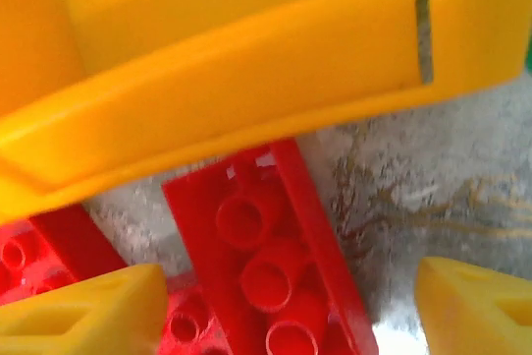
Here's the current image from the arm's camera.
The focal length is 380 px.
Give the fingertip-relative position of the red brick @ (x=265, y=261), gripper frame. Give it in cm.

The move is 0.6 centimeters left, 0.5 centimeters up and 0.1 centimeters forward.

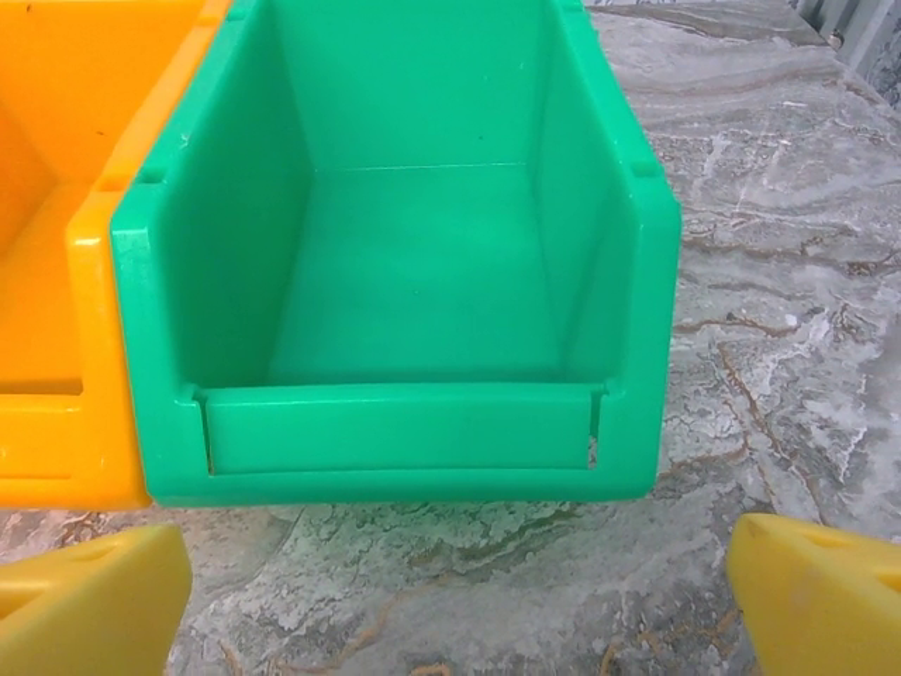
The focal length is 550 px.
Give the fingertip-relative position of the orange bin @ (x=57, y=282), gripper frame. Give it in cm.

The move is 15.5 centimeters left, 0.1 centimeters up and 13.3 centimeters forward.

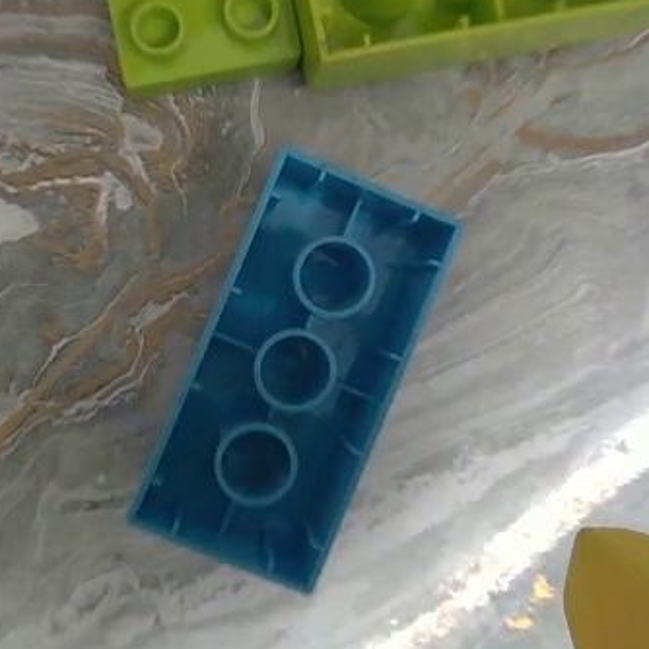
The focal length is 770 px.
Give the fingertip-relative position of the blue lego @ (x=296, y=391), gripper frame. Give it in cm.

The move is 0.4 centimeters right, 0.3 centimeters up and 3.5 centimeters forward.

